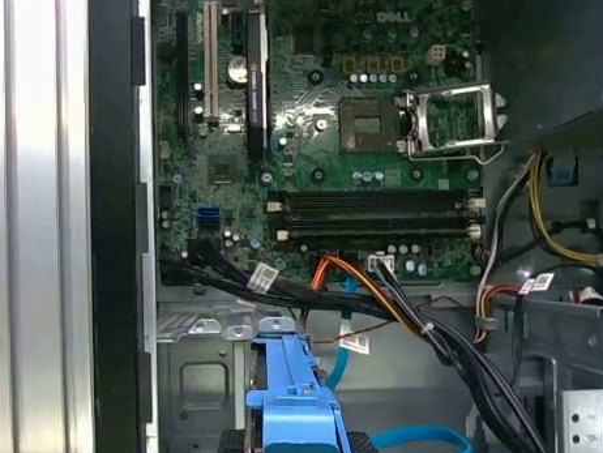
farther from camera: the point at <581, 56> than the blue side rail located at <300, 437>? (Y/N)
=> Y.
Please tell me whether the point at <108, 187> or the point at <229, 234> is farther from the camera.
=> point at <229, 234>
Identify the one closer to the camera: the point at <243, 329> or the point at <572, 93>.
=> point at <243, 329>
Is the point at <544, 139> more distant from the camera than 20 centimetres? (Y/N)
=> Y.
